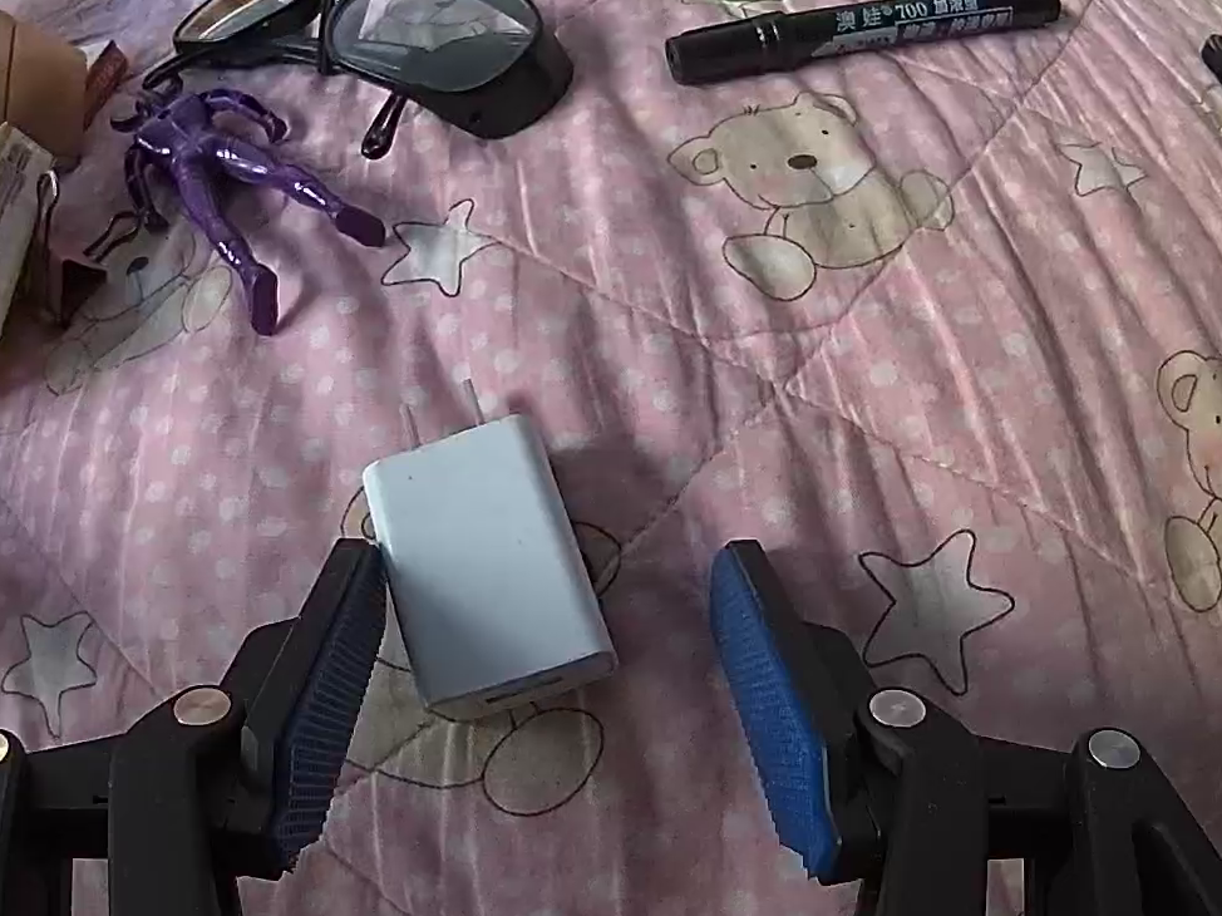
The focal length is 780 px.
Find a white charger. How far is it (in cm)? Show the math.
Location: (488, 562)
Endpoints: (391, 599), (577, 542)
Size in pixels = sqrt((577 - 391)**2 + (599 - 542)**2) = 195 px
Real size ~ 3.0 cm
Depth = focal length * real size / size in pixels = 780 * 3.0 / 195 = 12.0 cm
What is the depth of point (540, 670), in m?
0.104
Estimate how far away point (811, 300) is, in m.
0.152
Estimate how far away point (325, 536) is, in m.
0.139
